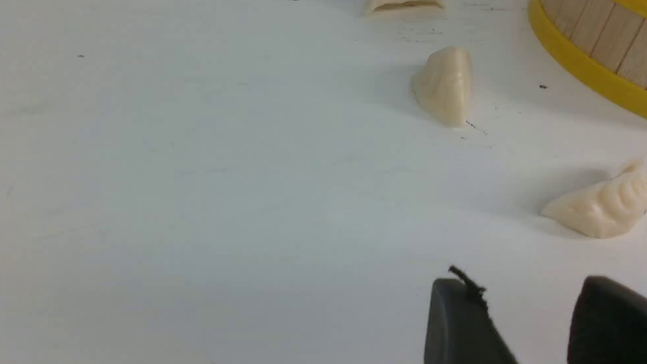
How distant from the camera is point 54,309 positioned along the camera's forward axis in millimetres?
219

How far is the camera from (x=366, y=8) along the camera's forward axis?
38.6 cm

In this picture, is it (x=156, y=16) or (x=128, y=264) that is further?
(x=156, y=16)

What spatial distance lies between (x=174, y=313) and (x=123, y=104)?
127 millimetres

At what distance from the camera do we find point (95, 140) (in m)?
0.28

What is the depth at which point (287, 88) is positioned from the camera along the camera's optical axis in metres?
0.32

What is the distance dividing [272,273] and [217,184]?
5.4 centimetres

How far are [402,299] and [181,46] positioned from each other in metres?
0.20

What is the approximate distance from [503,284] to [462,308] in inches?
6.18

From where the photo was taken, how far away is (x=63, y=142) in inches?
10.93

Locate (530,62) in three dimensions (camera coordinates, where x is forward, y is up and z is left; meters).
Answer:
(0.362, 0.072, -0.123)

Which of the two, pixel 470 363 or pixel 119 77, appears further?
pixel 119 77

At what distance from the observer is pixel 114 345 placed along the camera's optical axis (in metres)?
0.21

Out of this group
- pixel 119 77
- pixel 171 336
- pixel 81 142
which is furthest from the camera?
pixel 119 77

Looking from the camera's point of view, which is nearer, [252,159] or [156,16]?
[252,159]

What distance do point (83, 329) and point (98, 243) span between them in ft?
0.13

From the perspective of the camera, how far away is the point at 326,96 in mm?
321

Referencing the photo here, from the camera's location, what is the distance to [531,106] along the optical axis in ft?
1.09

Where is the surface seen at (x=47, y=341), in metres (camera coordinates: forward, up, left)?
(0.211, -0.057, 0.099)

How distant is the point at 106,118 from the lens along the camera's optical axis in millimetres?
292

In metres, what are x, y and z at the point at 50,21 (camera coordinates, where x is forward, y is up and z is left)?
(0.344, 0.095, 0.162)

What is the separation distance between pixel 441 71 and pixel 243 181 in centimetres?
12.1

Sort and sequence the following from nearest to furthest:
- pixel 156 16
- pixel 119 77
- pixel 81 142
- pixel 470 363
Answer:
pixel 470 363
pixel 81 142
pixel 119 77
pixel 156 16
